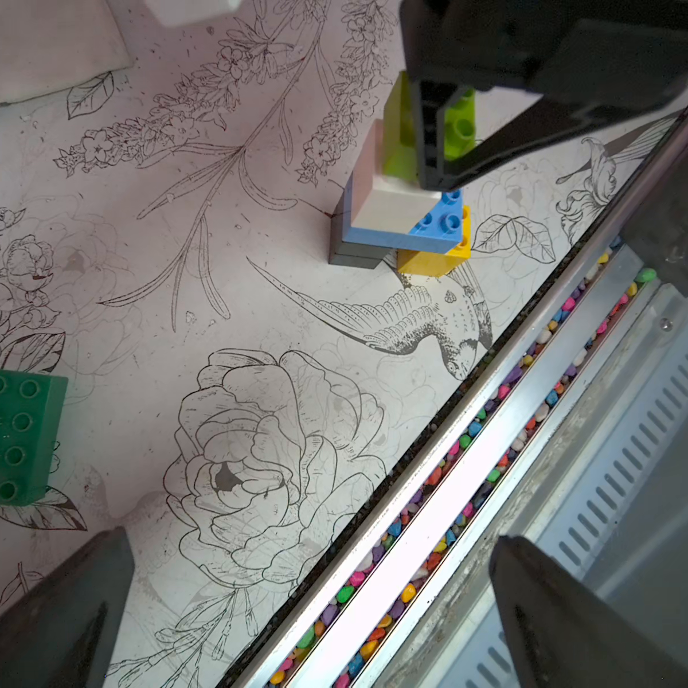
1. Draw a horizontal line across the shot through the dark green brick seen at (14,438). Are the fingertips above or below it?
In the shot, the fingertips are below the dark green brick seen at (14,438).
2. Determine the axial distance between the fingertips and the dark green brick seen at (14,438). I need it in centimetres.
Around 9.4 cm forward.
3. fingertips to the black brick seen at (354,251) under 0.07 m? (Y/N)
N
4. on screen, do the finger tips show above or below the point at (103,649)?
The finger tips appear above the point at (103,649) in the picture.
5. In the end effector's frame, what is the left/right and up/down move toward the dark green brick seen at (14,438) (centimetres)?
Move the gripper 15.4 cm left and 4.5 cm down.
